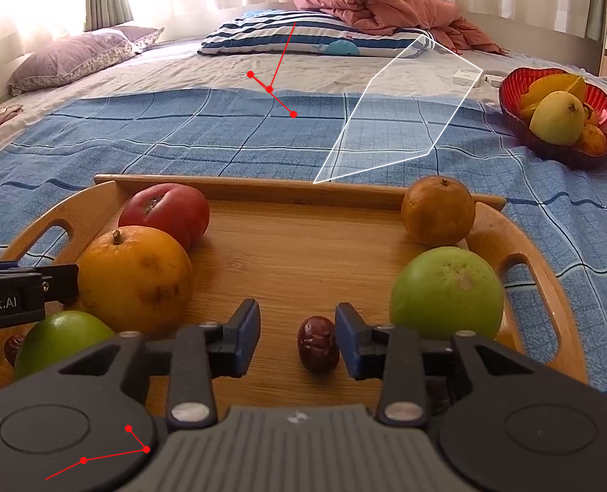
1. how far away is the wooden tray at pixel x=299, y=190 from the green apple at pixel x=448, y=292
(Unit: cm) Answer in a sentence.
A straight line from the green apple at pixel x=448, y=292 to the wooden tray at pixel x=299, y=190 would be 16.7 centimetres long.
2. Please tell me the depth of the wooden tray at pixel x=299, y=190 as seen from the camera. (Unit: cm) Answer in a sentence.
Measured from the camera, the wooden tray at pixel x=299, y=190 is 29.0 centimetres away.
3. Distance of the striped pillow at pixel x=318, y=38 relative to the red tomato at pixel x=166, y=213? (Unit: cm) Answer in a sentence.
The actual distance between the red tomato at pixel x=166, y=213 and the striped pillow at pixel x=318, y=38 is close to 87.8 centimetres.
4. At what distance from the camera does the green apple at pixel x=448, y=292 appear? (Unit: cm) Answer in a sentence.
Along the camera's viewing axis, the green apple at pixel x=448, y=292 is 15.2 centimetres out.
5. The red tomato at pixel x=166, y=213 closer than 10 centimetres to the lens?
nope
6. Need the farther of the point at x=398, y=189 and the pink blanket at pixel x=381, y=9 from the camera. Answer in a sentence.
As for the point at x=398, y=189 and the pink blanket at pixel x=381, y=9, the farther away is the pink blanket at pixel x=381, y=9.
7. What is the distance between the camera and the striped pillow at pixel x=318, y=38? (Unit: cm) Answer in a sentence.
The distance between the lens and the striped pillow at pixel x=318, y=38 is 89.5 centimetres.
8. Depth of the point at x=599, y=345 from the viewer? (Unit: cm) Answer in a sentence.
From the lens, the point at x=599, y=345 is about 16.8 centimetres away.
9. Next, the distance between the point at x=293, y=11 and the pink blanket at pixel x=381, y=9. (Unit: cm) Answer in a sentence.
In the real scene, the point at x=293, y=11 and the pink blanket at pixel x=381, y=9 are separated by 33.9 centimetres, point to point.
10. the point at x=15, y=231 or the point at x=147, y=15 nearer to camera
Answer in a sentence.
Looking at the point at x=15, y=231 and the point at x=147, y=15, what sits nearer the lens is the point at x=15, y=231.
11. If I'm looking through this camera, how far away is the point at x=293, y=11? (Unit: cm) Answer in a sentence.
Measured from the camera, the point at x=293, y=11 is 103.4 centimetres away.
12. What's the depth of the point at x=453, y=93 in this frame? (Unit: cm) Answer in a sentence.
The point at x=453, y=93 lies at roughly 59.2 centimetres from the camera.
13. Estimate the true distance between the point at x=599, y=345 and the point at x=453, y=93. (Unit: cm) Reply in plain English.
Straight-line distance, the point at x=599, y=345 to the point at x=453, y=93: 55.5 centimetres.
